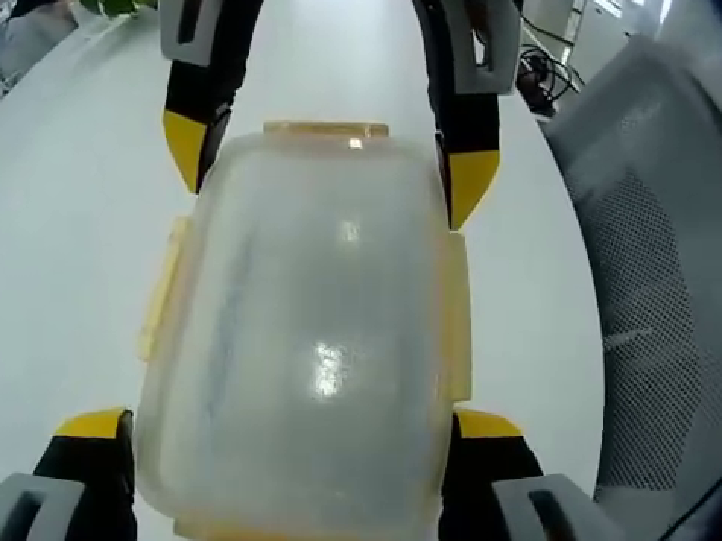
### Which is the far one, the surface at (269, 64) or the surface at (146, 277)?
the surface at (269, 64)

### How far from the camera would you say the surface at (242, 110) is? Answer in cm.
26.0 cm

### Is the surface at (418, 123) less than 10 cm away from where the picture was taken? (yes/no)
no

### Checking: how far is the surface at (219, 120) from my camera right now? Answer in cm.
11.4 cm

### closest to cam between the surface at (304, 91) and the surface at (557, 198)?
the surface at (557, 198)

